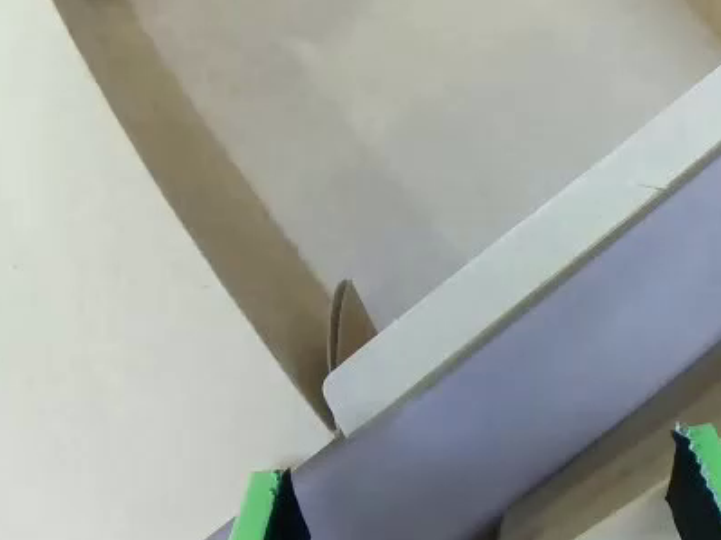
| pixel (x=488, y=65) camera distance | 0.24m |
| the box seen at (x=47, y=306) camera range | 0.17m |
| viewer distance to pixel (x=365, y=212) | 0.25m |
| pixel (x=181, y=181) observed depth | 0.20m |
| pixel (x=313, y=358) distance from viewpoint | 0.19m |
